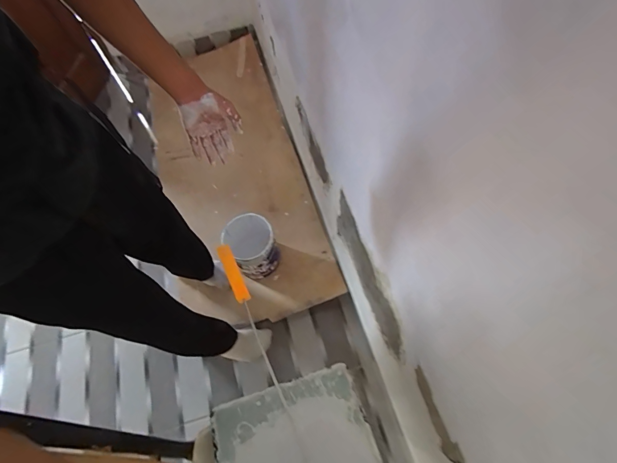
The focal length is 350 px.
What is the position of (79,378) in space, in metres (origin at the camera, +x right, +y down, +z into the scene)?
(-0.832, 0.535, 1.281)

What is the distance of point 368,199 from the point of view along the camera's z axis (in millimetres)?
710

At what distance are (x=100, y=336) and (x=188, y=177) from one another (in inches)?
29.91

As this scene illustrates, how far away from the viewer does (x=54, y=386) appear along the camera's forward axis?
1281mm

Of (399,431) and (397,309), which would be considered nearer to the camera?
(397,309)

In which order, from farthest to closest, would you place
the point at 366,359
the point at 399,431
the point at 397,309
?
the point at 366,359
the point at 399,431
the point at 397,309

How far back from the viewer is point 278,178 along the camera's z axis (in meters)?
1.656

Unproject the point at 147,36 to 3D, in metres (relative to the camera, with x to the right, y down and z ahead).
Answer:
(-0.229, -0.277, 0.501)

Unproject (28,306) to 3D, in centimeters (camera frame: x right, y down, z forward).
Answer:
(-43.5, 11.7, 54.9)

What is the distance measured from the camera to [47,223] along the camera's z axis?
48.5cm

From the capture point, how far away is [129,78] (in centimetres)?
214.1

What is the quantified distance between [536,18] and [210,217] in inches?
55.84

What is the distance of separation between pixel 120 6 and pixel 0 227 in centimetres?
31.9

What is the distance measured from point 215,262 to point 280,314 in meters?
0.325

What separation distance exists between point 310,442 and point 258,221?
2.637 ft

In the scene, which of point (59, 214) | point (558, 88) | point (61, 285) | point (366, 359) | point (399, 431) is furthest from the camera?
point (366, 359)

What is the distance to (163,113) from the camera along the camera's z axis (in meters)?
2.040

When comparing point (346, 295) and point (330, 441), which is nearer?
point (330, 441)

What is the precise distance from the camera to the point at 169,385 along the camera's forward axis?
1.258m

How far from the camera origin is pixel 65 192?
49.9cm

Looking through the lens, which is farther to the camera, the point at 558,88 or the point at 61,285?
the point at 61,285

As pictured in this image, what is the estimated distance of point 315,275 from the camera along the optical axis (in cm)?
138.5

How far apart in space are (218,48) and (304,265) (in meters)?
1.453
